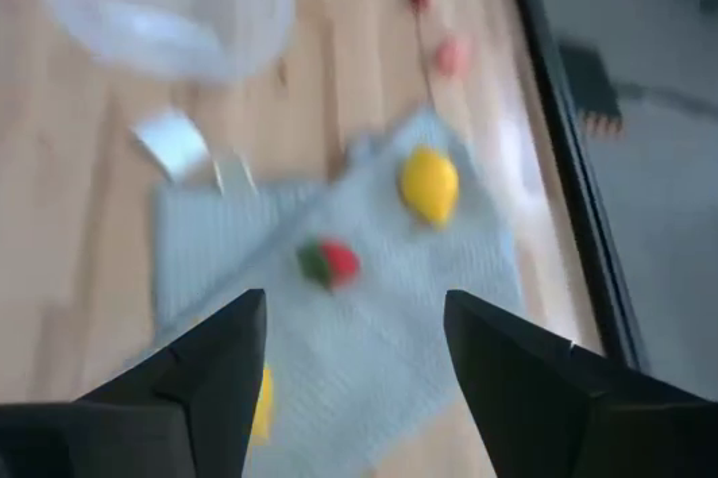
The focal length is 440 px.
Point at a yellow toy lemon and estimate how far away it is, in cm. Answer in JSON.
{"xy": [428, 176], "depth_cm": 33.8}
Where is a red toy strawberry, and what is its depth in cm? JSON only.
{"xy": [325, 257], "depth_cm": 30.7}
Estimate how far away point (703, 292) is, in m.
1.730
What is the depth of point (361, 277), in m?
0.327
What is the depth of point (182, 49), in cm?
33.9
